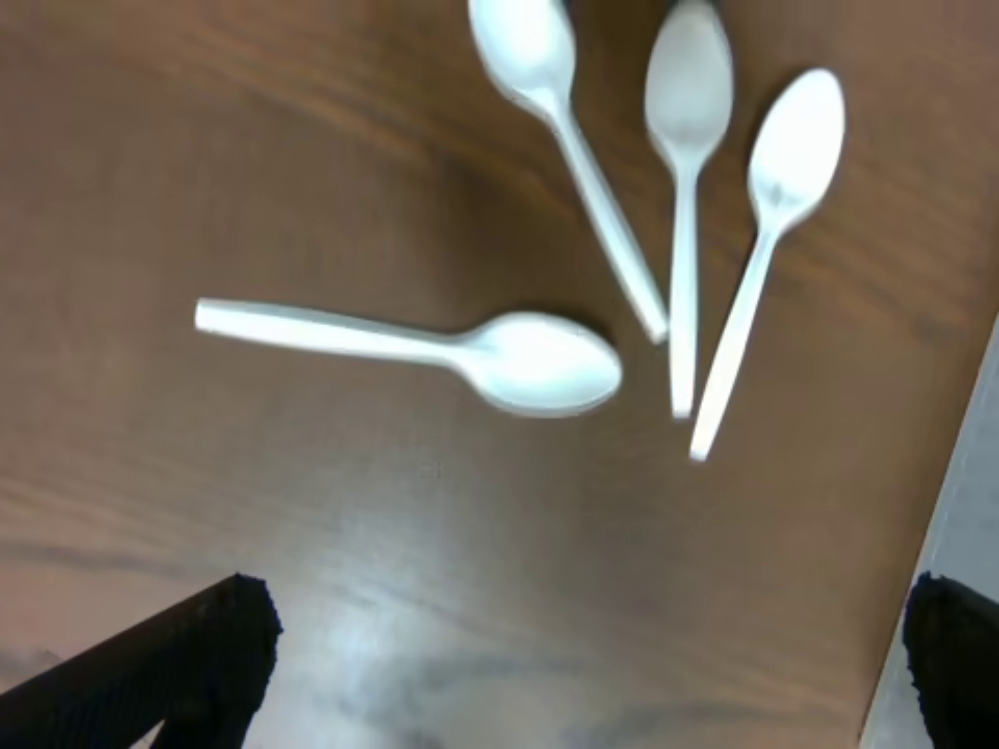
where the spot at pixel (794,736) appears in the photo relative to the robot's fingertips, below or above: below
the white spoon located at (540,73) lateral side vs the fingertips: left
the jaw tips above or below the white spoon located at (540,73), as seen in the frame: below
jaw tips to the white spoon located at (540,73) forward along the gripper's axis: 23.1 cm
